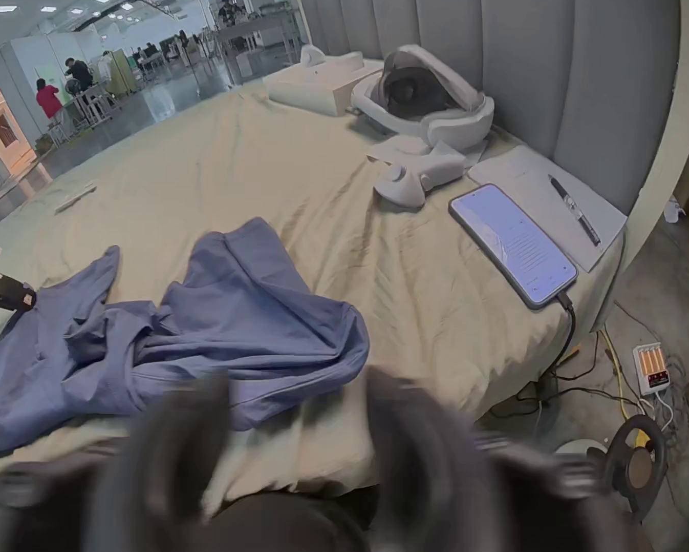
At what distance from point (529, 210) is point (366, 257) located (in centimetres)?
21.3

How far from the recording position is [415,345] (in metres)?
0.238

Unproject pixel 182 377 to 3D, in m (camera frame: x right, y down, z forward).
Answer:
(-0.132, 0.089, 0.210)

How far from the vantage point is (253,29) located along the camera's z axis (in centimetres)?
223.4

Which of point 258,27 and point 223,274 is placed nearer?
point 223,274

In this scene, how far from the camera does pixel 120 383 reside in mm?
198

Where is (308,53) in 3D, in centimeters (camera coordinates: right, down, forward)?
(-6.1, -50.1, 53.0)

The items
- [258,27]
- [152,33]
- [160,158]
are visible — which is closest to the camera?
[160,158]

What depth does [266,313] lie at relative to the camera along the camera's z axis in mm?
255

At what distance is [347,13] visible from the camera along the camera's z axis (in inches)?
22.60

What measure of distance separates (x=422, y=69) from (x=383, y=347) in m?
0.472

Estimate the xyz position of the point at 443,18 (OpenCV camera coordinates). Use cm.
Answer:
(20.5, -45.1, 37.3)

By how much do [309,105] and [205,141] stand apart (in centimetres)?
25.6

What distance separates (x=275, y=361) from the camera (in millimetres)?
209

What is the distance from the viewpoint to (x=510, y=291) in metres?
0.257

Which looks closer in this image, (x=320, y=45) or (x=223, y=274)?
(x=223, y=274)

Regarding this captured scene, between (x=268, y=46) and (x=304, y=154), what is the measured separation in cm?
574.8

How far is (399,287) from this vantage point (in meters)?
0.276

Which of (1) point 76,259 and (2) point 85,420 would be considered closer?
(2) point 85,420

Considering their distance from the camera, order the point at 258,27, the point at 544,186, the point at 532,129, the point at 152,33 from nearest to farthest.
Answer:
1. the point at 544,186
2. the point at 532,129
3. the point at 258,27
4. the point at 152,33

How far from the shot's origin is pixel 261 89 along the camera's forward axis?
0.770 meters

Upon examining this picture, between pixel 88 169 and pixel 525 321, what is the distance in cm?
114.9

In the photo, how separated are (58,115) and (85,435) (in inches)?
276.37
